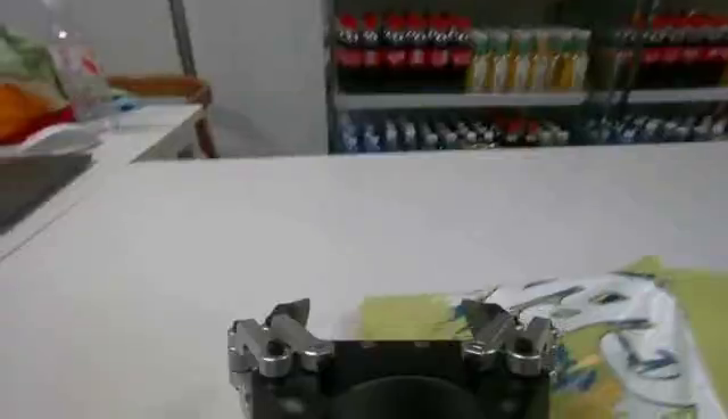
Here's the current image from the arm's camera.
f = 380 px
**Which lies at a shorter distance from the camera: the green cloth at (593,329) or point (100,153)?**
the green cloth at (593,329)

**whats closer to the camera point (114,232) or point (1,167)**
point (114,232)

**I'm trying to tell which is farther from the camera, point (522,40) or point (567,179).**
point (522,40)

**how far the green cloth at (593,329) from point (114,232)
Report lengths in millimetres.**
approximately 456 mm

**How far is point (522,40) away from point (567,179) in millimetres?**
approximately 915 mm

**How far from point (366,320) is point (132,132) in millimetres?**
approximately 663 mm

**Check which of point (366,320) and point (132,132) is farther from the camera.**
point (132,132)

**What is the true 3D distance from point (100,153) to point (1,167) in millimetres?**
approximately 123 mm

